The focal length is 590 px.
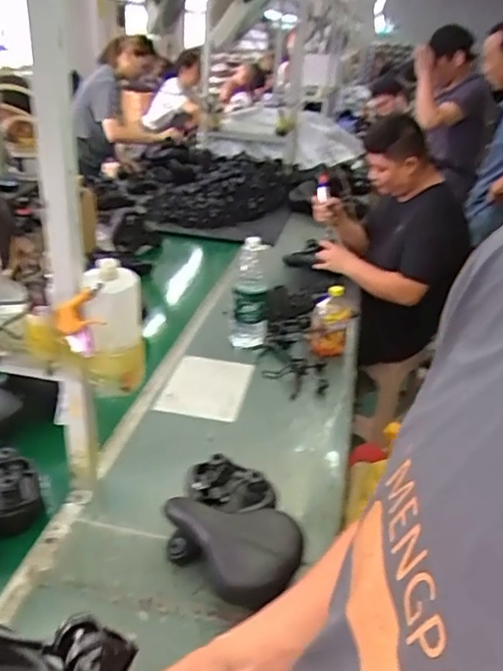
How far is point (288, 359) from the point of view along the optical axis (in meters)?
1.63

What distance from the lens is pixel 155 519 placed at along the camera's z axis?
42.35 inches

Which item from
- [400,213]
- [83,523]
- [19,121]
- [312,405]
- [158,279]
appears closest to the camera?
[83,523]

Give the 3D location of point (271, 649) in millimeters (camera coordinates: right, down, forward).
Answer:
(16, 251, 458)

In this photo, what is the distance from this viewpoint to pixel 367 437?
7.115 ft

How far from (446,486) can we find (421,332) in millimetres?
1861

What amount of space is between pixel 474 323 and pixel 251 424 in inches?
41.74

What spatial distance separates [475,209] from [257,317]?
1.06m

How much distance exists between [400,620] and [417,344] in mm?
1953

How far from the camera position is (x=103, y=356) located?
3.275 ft

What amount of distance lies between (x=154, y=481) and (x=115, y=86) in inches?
77.17

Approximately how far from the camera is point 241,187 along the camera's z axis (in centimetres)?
256.1

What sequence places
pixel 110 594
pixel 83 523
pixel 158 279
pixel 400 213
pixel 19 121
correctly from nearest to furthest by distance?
pixel 110 594, pixel 83 523, pixel 19 121, pixel 400 213, pixel 158 279

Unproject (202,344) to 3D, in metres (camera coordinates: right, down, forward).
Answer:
(-0.137, 0.027, 1.660)

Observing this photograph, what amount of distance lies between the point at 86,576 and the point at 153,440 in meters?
0.34

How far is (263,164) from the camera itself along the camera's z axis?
280.9 centimetres

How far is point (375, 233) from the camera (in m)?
2.15

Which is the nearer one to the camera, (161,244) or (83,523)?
(83,523)

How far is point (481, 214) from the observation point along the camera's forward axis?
217.3 centimetres

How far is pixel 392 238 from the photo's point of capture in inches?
77.26

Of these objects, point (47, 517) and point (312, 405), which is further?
point (312, 405)

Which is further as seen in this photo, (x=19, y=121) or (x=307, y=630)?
(x=19, y=121)

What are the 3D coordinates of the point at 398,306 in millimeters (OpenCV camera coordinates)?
(483, -95, 1959)
